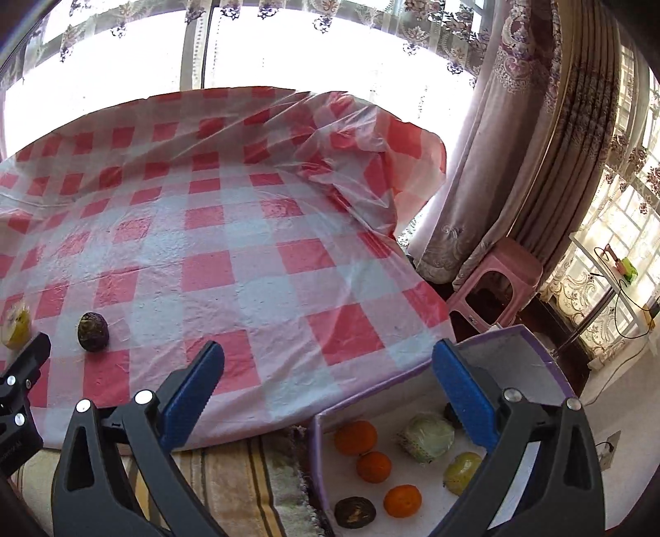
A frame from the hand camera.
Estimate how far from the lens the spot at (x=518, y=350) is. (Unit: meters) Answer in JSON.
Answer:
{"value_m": 0.269}
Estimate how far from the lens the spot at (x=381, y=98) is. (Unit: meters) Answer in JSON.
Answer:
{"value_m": 0.662}
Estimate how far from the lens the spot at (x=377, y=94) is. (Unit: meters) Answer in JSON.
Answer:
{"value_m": 0.648}
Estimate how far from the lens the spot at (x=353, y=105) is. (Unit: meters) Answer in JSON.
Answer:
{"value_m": 0.342}
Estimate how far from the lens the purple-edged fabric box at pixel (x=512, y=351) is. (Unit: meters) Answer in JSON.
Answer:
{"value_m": 0.278}
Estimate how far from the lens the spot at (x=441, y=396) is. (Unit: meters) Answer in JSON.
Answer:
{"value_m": 0.297}
